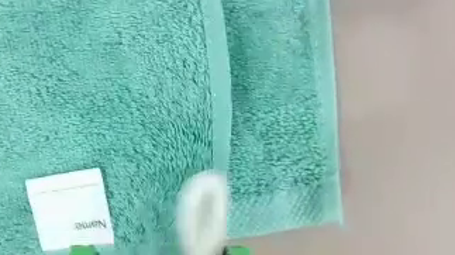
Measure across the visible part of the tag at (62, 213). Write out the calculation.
Physical span ≈ 3.3 cm
Opposite edges: (34, 219), (108, 205)
Span in the image = √((108 − 34)² + (219 − 205)²) = 75 px
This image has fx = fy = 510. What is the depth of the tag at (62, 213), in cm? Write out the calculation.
Distance = focal length × physical span ÷ span in the image = 510 × 3.3 ÷ 75 = 22.4 cm
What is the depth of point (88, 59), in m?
0.191
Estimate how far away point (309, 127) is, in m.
0.200
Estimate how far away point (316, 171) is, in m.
0.207
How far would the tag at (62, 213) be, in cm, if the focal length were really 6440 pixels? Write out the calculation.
Distance = focal length × physical span ÷ span in the image = 6440 × 3.3 ÷ 75 = 283.4 cm
